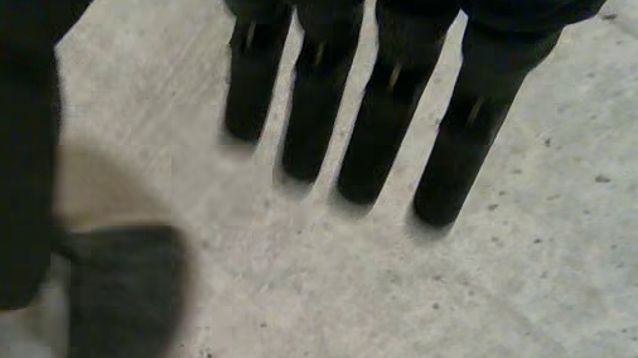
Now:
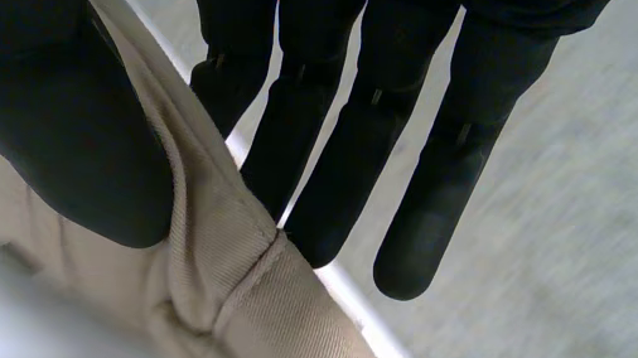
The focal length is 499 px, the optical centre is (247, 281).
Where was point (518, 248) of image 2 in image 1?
[308, 322]
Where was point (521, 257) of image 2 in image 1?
[312, 331]
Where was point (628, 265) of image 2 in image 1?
[408, 319]
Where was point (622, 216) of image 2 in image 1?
[390, 272]
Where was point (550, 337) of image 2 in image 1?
out of view
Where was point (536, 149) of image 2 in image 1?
[299, 219]
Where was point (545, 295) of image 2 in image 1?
out of view
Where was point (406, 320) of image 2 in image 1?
out of view
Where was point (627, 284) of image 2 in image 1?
[412, 338]
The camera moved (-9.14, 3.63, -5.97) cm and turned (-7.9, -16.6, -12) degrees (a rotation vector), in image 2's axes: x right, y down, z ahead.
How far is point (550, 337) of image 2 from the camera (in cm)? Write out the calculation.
Same point in image 1: out of view, so can't triangulate
Estimated depth ≈ 52.4 cm
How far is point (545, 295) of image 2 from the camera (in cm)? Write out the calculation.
Same point in image 1: out of view, so can't triangulate
Estimated depth ≈ 52.5 cm
